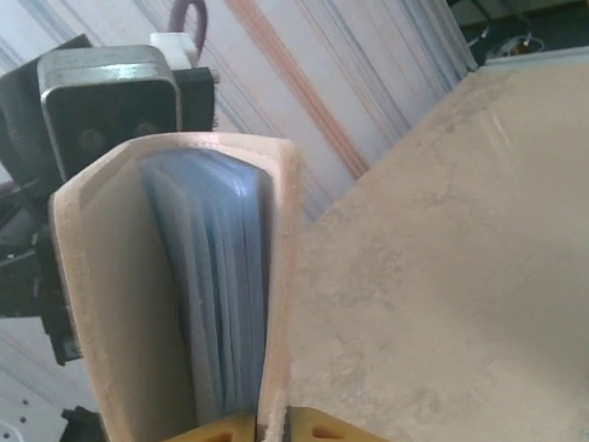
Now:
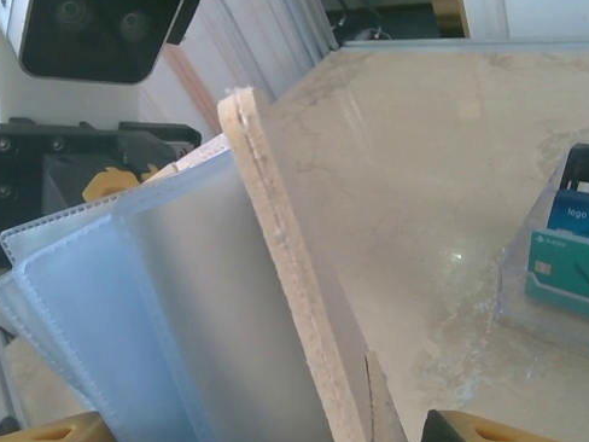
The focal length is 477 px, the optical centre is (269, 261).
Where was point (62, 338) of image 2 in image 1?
moved
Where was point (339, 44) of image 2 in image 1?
[479, 63]
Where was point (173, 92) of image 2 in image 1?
[306, 130]
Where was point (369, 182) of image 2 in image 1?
[514, 213]
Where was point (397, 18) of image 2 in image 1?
[551, 21]
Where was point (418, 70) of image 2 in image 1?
[572, 84]
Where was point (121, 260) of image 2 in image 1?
moved
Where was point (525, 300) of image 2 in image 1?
out of view
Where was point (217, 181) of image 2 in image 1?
moved
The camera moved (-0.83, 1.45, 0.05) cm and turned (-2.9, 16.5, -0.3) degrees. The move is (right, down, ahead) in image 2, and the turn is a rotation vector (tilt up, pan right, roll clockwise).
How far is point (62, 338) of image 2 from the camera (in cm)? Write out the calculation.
Same point in image 1: it moved, so can't triangulate
Depth by eye: about 7.9 cm
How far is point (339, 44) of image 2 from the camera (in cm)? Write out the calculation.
Same point in image 1: (479, 63)
Lens distortion: small
Corrected for the turn = (479, 63) rotated by (2.9, -16.5, 0.3) degrees = (333, 52)
Parallax in y = 52 - 44 = 8 px, too small to triangulate
Depth by eye: about 86.1 cm
